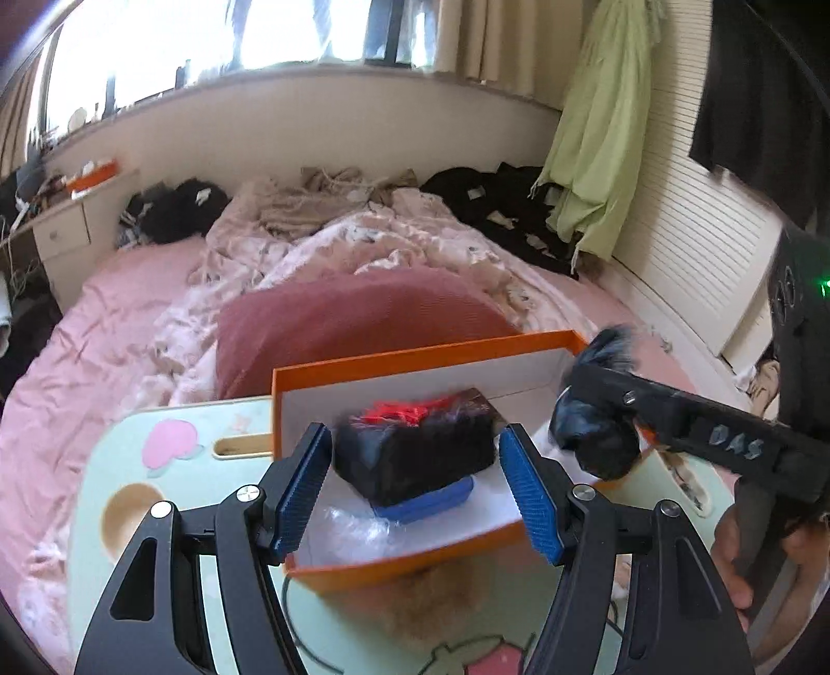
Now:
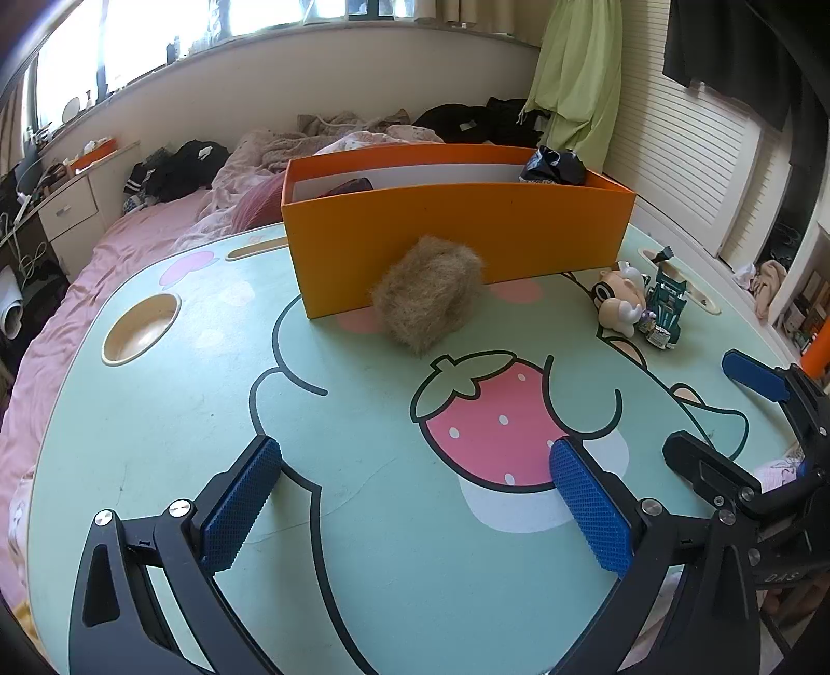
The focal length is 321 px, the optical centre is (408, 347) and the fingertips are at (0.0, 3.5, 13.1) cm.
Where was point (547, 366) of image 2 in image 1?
[527, 645]
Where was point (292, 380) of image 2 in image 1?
[310, 658]
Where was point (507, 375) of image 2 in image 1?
[492, 658]
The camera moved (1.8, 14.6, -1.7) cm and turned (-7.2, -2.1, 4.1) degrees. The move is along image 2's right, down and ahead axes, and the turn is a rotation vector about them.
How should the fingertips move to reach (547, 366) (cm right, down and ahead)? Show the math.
Same point in image 1: (527, 645)
Lens distortion: too large to triangulate
Depth by eye ≈ 15.3 cm
Right of the camera ≈ 7.1 cm
Down from the camera ≈ 1.0 cm
Offset = (right, down, depth) − fingertips = (7.1, 1.0, 15.3) − (0.0, 3.5, 13.1) = (7.1, -2.5, 2.2) cm
Would closing now pinch that exact spot? no
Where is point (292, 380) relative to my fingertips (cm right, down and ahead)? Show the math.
Same point in image 1: (310, 658)
Lens distortion: too large to triangulate
Depth by eye ≈ 15.0 cm
Right of the camera ≈ -5.7 cm
Down from the camera ≈ 1.6 cm
Offset = (right, down, depth) − fingertips = (-5.7, 1.6, 15.0) − (0.0, 3.5, 13.1) = (-5.7, -1.9, 1.9) cm
Would closing now pinch that exact spot? no
